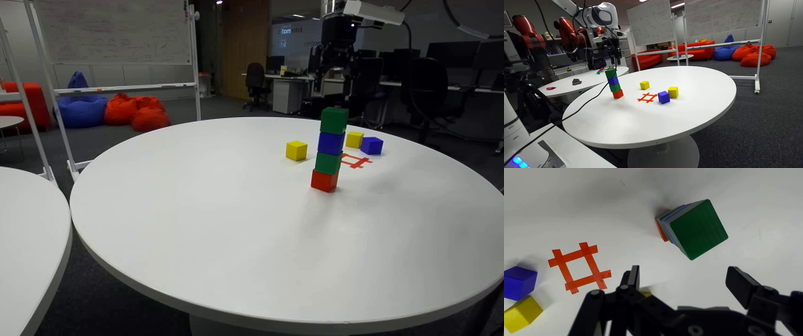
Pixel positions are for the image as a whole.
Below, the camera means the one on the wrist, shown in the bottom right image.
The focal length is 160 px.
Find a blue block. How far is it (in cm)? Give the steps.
Pixel: (519, 283)
Opposite edges: (514, 300), (522, 267)
Size in the image = sqrt((522 - 514)**2 + (300 - 267)**2) = 34 px
Actual size ~ 7.3 cm
Distance from the camera = focal length * actual size / size in the image = 160 * 7.3 / 34 = 34.4 cm
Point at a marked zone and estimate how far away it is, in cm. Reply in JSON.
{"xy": [574, 255], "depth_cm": 37.2}
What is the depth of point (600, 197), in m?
0.348
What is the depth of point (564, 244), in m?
0.365
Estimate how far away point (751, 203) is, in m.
0.373
